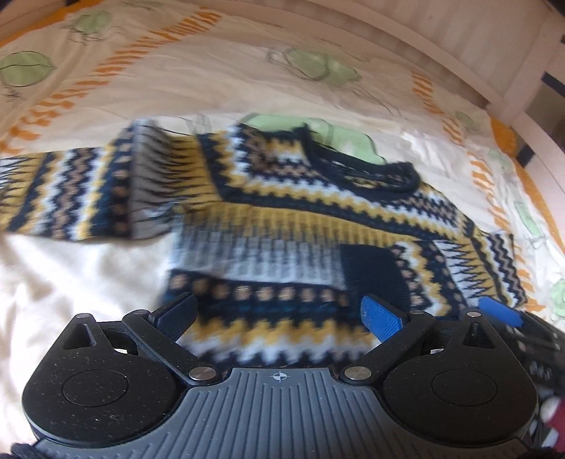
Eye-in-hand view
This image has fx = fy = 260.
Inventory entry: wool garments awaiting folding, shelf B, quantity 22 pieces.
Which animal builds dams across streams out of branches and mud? The beaver
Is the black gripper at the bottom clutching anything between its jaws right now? No, its jaws look open and nothing is clearly gripped between them.
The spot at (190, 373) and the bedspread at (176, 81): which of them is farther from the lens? the bedspread at (176, 81)
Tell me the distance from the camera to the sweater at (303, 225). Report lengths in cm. 25.5 centimeters
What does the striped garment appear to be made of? It seems to be made of a soft knitted fabric.
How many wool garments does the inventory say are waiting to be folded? The inventory lists 22 pieces.
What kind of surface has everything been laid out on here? It is laid out on pale bedding printed with green leaves and orange marks.
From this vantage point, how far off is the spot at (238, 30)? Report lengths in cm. 66.5 centimeters
